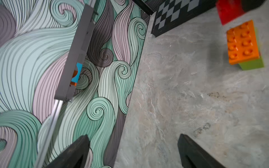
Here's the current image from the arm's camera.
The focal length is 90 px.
Prompt: Can you tell me the distance from the gripper's fingers to the orange brick near x=242, y=43?
a. 0.320 m
b. 0.156 m
c. 0.109 m
d. 0.224 m
Response: d

Prompt: For alignment with the red brick near x=228, y=12, is a rightward move of the end effector required?
a. No
b. Yes
Response: b

